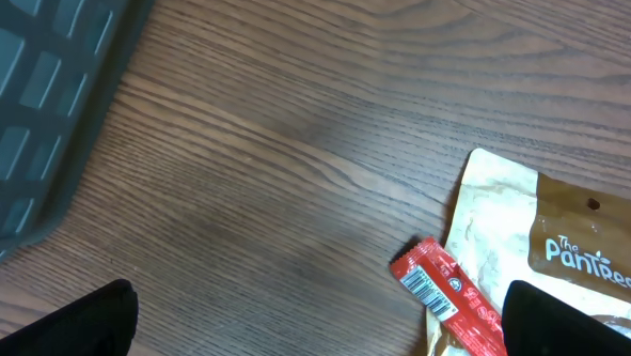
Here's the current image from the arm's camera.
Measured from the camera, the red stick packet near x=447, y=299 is 7.9 in away.
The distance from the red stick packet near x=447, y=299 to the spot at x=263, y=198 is 5.0 in.
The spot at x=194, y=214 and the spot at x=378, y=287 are 5.0 in apart.
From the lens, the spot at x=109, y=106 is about 9.0 in away.
